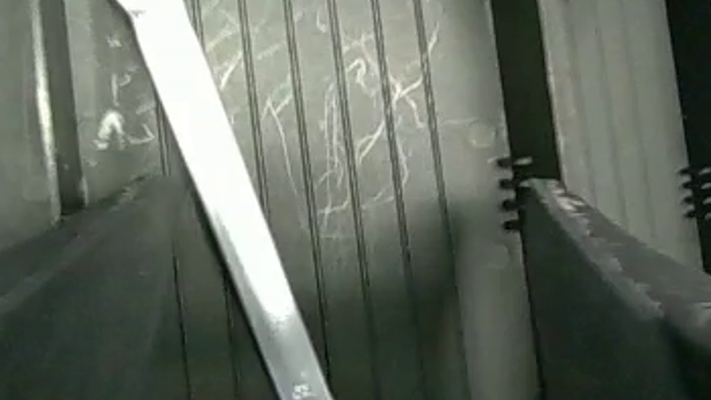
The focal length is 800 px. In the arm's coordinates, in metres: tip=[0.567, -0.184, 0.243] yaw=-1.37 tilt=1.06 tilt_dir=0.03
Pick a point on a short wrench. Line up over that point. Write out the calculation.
Short wrench: at (228, 222)
Spot straight below the gripper: (323, 199)
Offset right in the picture ≈ -0.019 m
Offset up in the picture ≈ -0.004 m
Picture right, in the arm's axes = (cos(yaw), sin(yaw)) = (cos(-1.37), sin(-1.37)) = (0.199, -0.980)
Picture up, in the arm's axes = (-sin(yaw), cos(yaw)) = (0.980, 0.199)
Move = offset right * picture right + offset up * picture up = -0.019 * (0.199, -0.980) + (-0.004) * (0.980, 0.199) = (-0.008, 0.018) m
New position = tip + move = (0.567, -0.184) + (-0.008, 0.018) = (0.559, -0.166) m
Length of the move = sqrt((-0.008)^2 + 0.018^2) = 0.01970 m
Lined up before the move (within 0.02 m)? 0.01970 < 0.02, so yes
